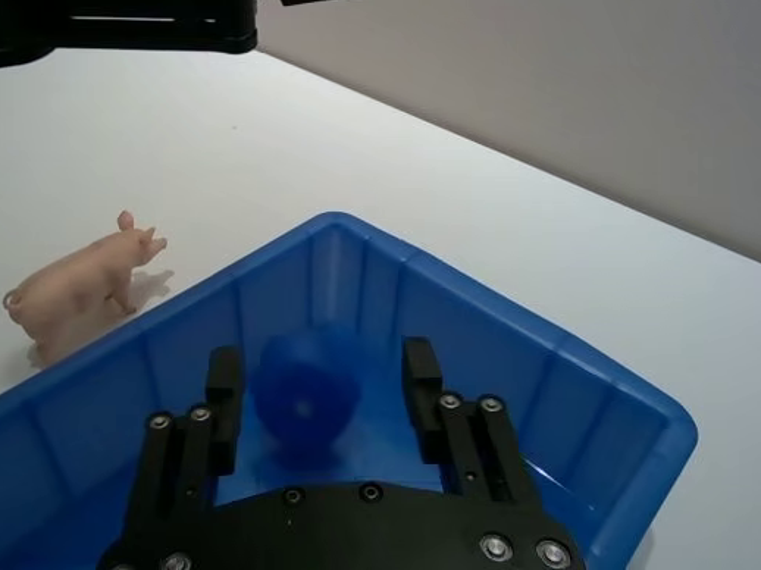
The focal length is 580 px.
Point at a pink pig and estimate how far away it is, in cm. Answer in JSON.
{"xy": [80, 291], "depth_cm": 29.5}
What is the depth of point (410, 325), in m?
0.281
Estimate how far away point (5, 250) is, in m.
0.386
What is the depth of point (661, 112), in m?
0.398
